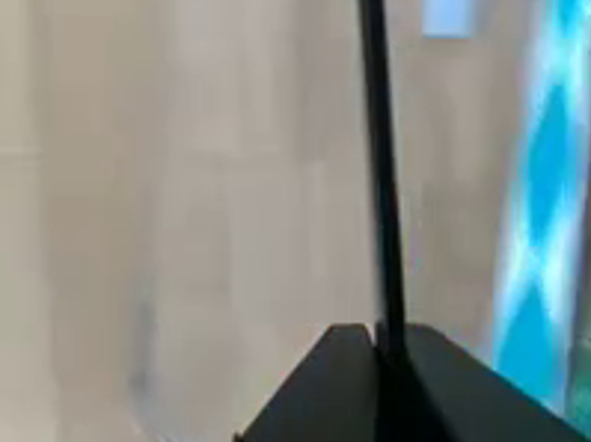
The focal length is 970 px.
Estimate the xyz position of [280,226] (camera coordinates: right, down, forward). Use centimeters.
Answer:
(-0.3, 0.1, 18.9)

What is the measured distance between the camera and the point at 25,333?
0.700 ft

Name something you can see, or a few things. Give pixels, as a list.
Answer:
- thin handle (366, 13)

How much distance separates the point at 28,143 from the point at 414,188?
0.087m

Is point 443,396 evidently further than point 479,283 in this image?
No

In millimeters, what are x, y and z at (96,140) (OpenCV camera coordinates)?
(-42, -17, 203)

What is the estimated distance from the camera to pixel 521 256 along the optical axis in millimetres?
166

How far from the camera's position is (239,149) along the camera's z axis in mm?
191

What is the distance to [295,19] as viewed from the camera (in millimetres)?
185

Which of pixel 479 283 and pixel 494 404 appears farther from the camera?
pixel 479 283

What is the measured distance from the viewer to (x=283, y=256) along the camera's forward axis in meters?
0.190

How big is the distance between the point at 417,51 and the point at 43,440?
0.119 m

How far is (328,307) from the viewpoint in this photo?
18.7cm

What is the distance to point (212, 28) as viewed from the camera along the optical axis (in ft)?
0.626

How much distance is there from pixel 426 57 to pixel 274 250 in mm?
48

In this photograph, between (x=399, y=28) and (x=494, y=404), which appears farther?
(x=399, y=28)

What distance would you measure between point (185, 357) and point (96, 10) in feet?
0.246

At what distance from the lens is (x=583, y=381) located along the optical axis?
169 millimetres
